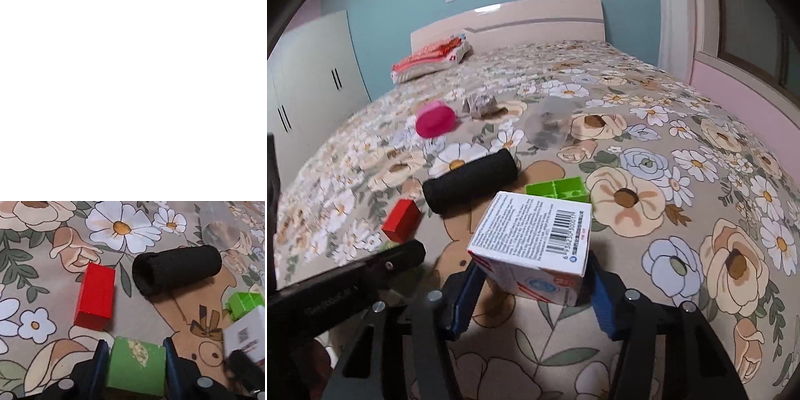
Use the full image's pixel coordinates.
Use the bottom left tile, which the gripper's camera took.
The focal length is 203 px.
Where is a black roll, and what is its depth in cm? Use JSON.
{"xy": [177, 269], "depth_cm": 14.9}
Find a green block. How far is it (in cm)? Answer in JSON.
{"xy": [136, 370], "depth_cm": 9.0}
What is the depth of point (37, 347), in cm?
10.1
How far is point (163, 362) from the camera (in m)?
0.095
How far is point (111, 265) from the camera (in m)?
0.157
